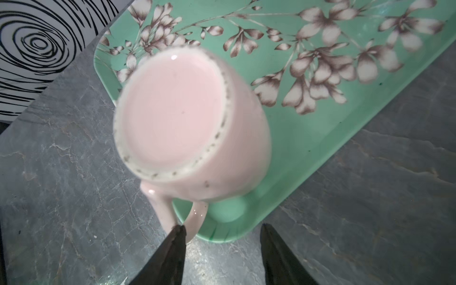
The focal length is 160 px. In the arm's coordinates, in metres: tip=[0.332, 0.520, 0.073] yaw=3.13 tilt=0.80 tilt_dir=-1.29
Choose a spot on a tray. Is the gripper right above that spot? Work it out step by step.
Tray: at (320, 148)
Where the gripper would land: (237, 219)
Gap right in the image ≈ 0.073 m
Gap up in the image ≈ 0.054 m
Image right, in the arm's axes = (cos(yaw), sin(yaw)) = (cos(3.13), sin(3.13)) = (-1.000, 0.012)
Image up, in the arm's axes = (-sin(yaw), cos(yaw)) = (-0.012, -1.000)
Move = gap right × image right + gap up × image up = 0.073 × (-1.000, 0.012) + 0.054 × (-0.012, -1.000) = (-0.074, -0.053) m
New position = tip + move = (0.332, 0.520) + (-0.074, -0.053) = (0.258, 0.467) m
Distance to move = √((-0.074)² + (-0.053)²) = 0.091 m
Lined up (within 0.02 m)? 0.091 ≥ 0.02, so no
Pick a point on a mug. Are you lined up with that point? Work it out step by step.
Mug: at (177, 116)
Where the gripper would land: (237, 219)
Gap right in the image ≈ -0.003 m
Gap up in the image ≈ 0.049 m
Image right, in the arm's axes = (cos(yaw), sin(yaw)) = (cos(3.13), sin(3.13)) = (-1.000, 0.012)
Image up, in the arm's axes = (-sin(yaw), cos(yaw)) = (-0.012, -1.000)
Move = gap right × image right + gap up × image up = -0.003 × (-1.000, 0.012) + 0.049 × (-0.012, -1.000) = (0.002, -0.049) m
New position = tip + move = (0.332, 0.520) + (0.002, -0.049) = (0.334, 0.471) m
Distance to move = √(0.002² + (-0.049)²) = 0.049 m
Lined up (within 0.02 m)? 0.049 ≥ 0.02, so no
